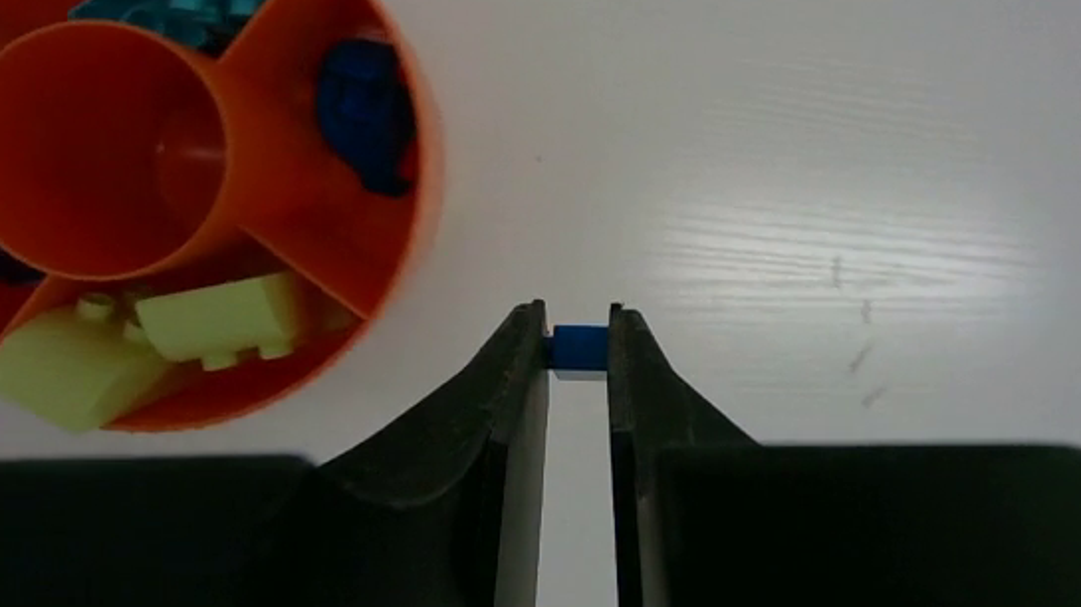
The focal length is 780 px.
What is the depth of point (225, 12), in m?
0.22
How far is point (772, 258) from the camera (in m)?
0.32
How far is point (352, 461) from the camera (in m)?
0.08
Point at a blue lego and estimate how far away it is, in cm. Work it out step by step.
Pixel: (365, 125)
Edges: (365, 40), (365, 187)
Span in the image = 187 - 40 = 147 px
True span ≈ 4.9 cm
Distance from the camera = focal length × true span / span in the image = 780 × 4.9 / 147 = 26.0 cm
